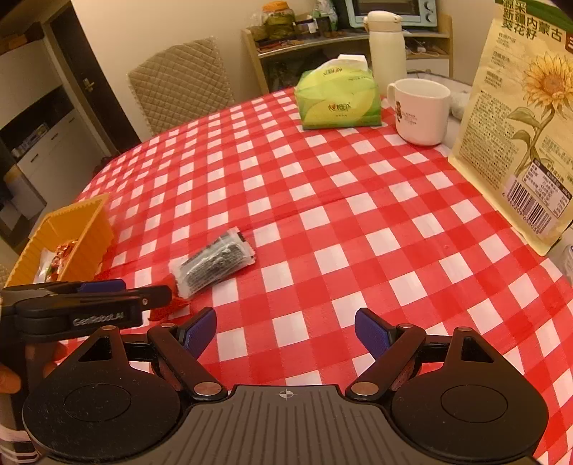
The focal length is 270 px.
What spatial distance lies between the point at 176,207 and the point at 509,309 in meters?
0.428

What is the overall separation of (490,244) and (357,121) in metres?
0.273

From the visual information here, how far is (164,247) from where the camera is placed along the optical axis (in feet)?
1.050

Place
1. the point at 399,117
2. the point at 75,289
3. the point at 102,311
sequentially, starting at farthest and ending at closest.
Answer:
the point at 399,117, the point at 75,289, the point at 102,311

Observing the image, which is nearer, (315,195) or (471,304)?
(471,304)

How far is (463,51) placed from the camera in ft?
2.402

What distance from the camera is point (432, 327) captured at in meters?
0.190

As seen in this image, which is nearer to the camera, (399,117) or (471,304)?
(471,304)

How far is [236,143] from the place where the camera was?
17.60 inches

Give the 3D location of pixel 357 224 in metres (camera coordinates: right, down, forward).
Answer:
(0.074, -0.024, 0.272)

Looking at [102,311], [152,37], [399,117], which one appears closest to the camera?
[102,311]

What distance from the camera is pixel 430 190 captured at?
278 millimetres

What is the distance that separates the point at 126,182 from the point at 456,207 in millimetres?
575

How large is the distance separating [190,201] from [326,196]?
0.197 meters

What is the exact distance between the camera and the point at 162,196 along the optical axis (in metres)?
0.404

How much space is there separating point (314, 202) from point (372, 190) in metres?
0.070

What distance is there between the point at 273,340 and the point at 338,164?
0.790 feet

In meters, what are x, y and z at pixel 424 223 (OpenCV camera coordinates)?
(0.143, -0.024, 0.253)

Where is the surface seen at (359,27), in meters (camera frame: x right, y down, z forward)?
(0.298, -0.908, 0.793)

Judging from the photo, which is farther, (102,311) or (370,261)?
(370,261)

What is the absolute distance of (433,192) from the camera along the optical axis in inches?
10.80

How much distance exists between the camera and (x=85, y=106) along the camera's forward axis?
6.784ft

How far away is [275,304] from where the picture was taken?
0.787ft
